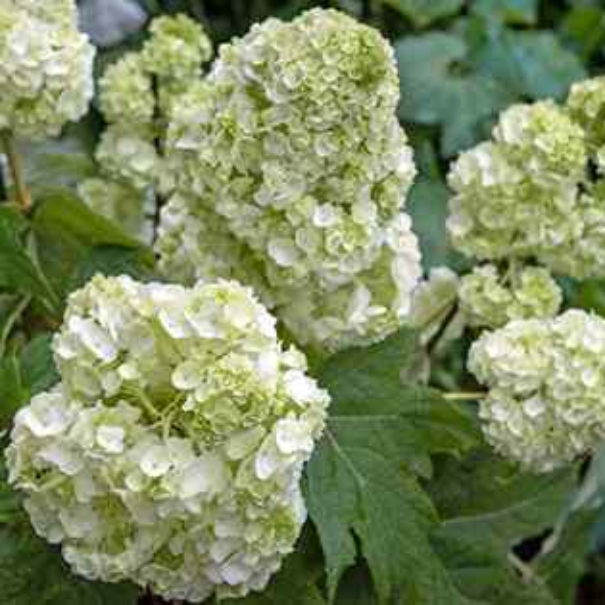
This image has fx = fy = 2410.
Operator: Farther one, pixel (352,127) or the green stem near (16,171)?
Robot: The green stem near (16,171)
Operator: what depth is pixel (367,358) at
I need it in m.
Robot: 1.33 metres
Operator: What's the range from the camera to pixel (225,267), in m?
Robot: 1.35 metres
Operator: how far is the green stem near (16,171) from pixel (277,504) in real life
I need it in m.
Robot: 0.40 metres
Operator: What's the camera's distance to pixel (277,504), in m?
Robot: 1.19 metres
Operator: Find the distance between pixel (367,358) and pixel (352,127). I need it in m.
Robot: 0.13 metres
